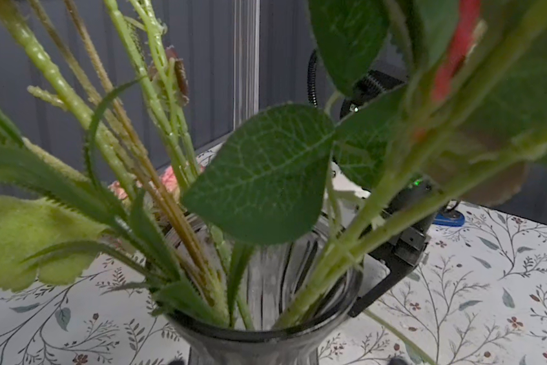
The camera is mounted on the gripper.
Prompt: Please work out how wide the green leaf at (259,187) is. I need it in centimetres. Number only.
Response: 3.6

